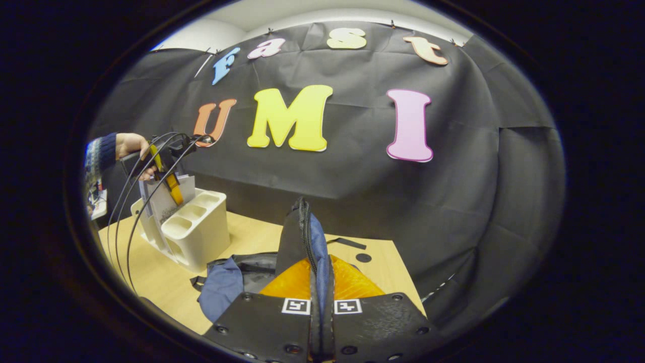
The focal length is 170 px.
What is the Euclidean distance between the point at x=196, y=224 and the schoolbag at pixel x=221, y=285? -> Approximately 16.9 centimetres
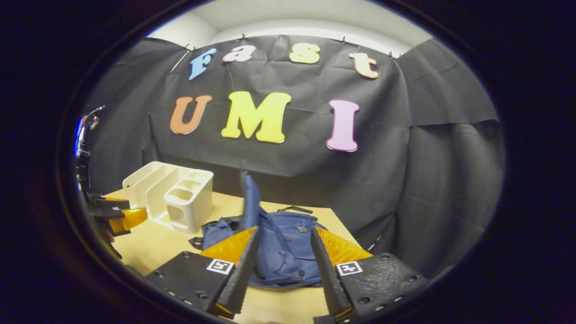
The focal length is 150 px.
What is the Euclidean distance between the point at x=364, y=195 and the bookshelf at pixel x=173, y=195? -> Approximately 84.7 centimetres
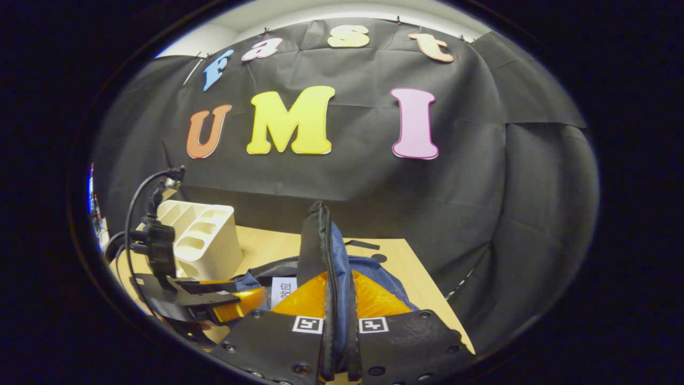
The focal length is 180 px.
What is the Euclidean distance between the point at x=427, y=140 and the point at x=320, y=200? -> Approximately 44.1 centimetres
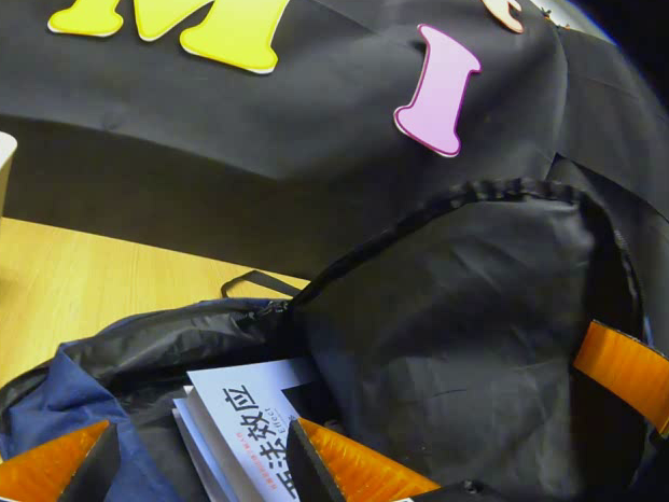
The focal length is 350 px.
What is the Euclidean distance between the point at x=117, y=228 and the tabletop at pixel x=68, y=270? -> Approximately 14.2 centimetres
